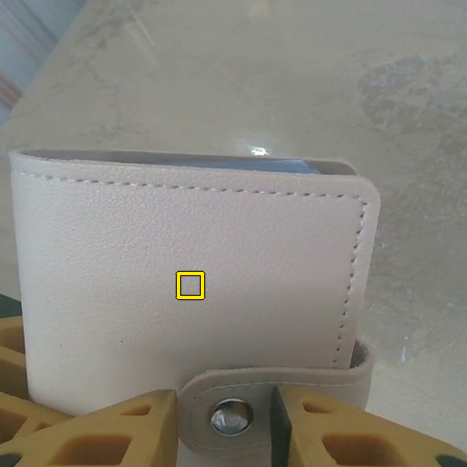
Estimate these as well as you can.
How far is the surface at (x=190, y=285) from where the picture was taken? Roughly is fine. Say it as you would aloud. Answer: three inches
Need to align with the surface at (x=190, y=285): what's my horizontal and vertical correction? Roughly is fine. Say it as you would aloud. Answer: zero inches to the left / one inch up
